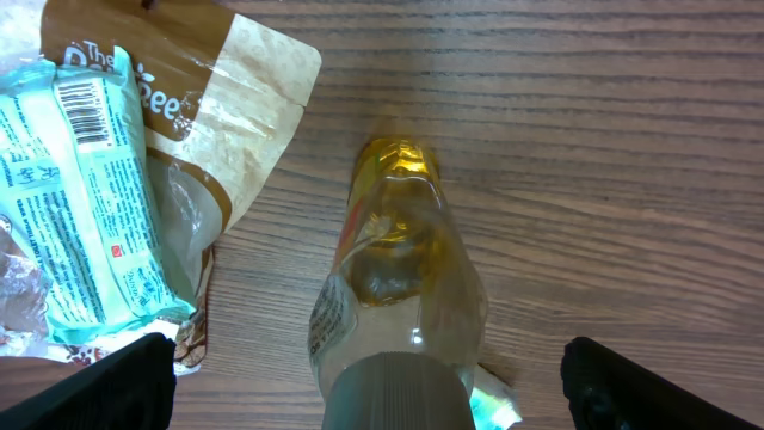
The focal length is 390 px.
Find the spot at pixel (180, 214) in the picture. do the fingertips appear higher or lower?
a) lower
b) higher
a
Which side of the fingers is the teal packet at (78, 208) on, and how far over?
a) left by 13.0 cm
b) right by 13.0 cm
a
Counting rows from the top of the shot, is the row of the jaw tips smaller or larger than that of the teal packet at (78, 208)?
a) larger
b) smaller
a
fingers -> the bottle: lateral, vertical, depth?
right by 0.5 cm, up by 1.7 cm, back by 0.4 cm
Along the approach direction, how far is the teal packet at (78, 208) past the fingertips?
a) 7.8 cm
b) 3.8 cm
a
